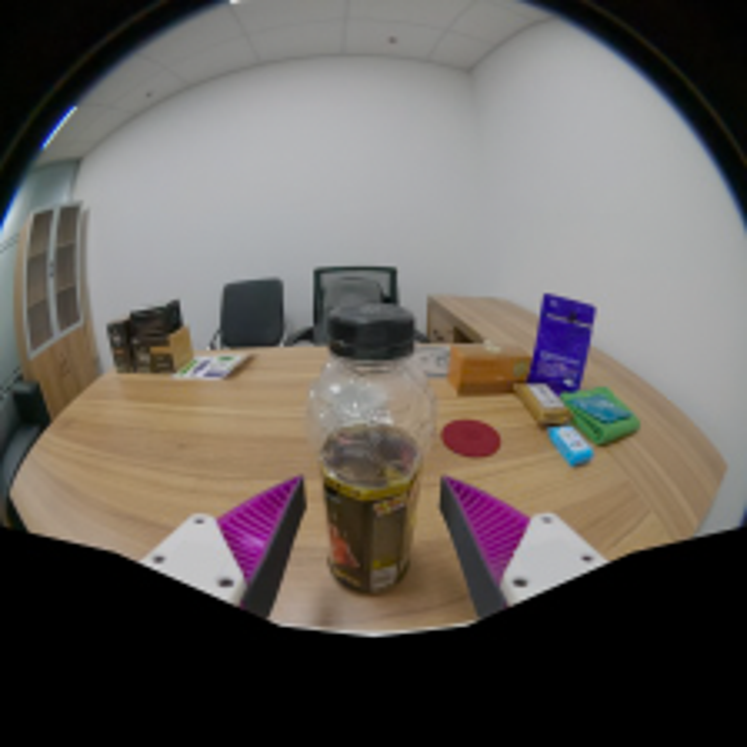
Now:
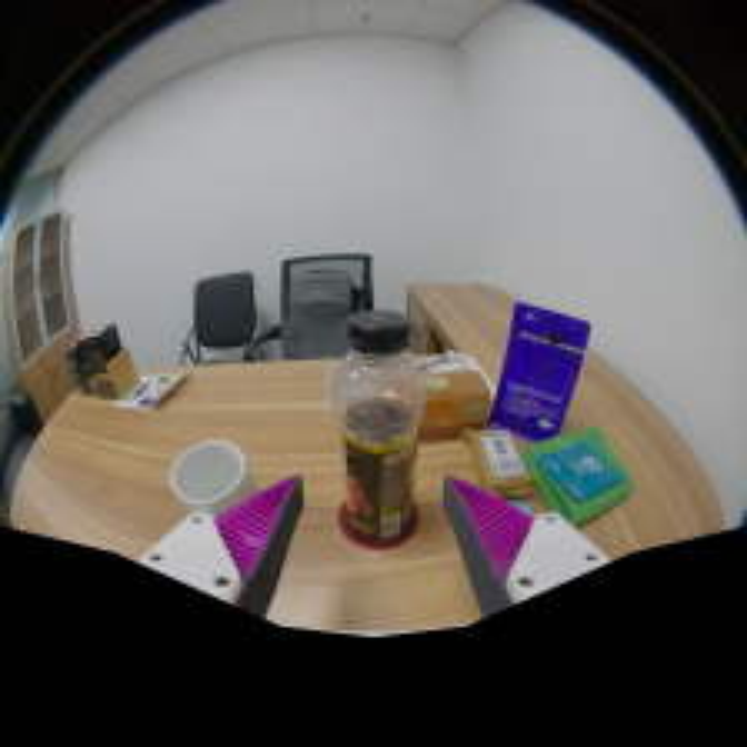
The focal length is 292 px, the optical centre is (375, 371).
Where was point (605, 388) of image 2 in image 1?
[607, 370]
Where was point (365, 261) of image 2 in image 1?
[391, 273]
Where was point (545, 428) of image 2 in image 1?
[569, 385]
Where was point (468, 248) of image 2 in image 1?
[479, 265]
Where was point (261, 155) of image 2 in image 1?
[292, 168]
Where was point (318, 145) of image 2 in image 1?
[346, 163]
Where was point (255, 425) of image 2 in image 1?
hidden
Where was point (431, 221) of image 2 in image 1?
[447, 240]
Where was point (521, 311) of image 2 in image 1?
[548, 299]
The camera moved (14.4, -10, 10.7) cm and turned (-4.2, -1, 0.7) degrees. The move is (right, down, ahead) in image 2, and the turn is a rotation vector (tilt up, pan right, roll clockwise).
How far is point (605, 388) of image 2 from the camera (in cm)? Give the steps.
Same point in image 1: (607, 370)
Lens distortion: too large to triangulate
Depth by eye ≈ 52.5 cm
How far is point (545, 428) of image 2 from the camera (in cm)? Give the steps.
Same point in image 1: (569, 385)
Lens distortion: too large to triangulate
Depth by eye ≈ 38.7 cm
